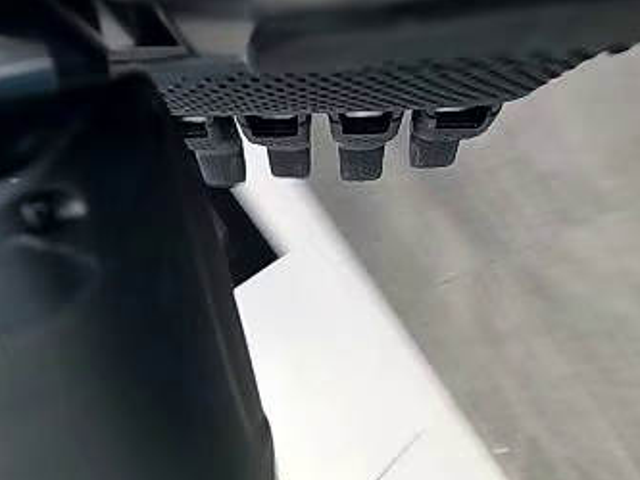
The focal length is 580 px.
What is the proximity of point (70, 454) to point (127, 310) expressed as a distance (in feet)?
0.046

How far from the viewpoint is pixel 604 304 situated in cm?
79.4

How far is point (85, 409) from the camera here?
5.1 cm

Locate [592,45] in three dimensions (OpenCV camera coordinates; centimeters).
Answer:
(2.9, -2.0, 6.3)

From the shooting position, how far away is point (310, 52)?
0.210ft

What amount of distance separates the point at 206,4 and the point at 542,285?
0.870 metres

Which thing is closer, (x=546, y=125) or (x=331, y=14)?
(x=331, y=14)

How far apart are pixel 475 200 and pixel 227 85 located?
0.831 metres

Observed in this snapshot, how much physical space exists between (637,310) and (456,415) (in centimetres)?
45.2

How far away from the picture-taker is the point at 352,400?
3.340 feet

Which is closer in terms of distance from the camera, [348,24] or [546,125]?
[348,24]

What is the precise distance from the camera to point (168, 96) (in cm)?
8.1

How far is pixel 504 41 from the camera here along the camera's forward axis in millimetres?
62

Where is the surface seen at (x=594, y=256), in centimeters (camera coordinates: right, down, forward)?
(36.5, 2.3, 77.6)

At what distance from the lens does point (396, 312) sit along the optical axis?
112.1 centimetres

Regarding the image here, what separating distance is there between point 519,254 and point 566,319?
0.383ft

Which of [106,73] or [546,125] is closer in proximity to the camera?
[106,73]

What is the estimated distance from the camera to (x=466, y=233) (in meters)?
0.910

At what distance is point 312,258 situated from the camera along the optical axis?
108.8 centimetres

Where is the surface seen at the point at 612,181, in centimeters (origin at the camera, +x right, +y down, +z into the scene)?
(35.6, -7.0, 71.9)
